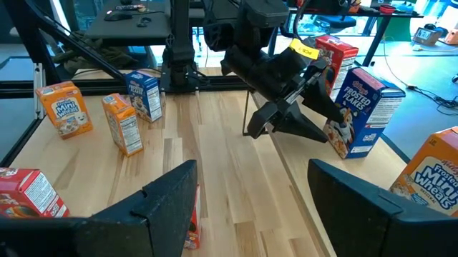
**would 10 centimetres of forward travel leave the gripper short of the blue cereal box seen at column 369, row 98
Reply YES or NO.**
YES.

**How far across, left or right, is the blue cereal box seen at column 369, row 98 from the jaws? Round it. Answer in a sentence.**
The arm's lateral step to align the jaws with the blue cereal box seen at column 369, row 98 is 17 centimetres to the right.

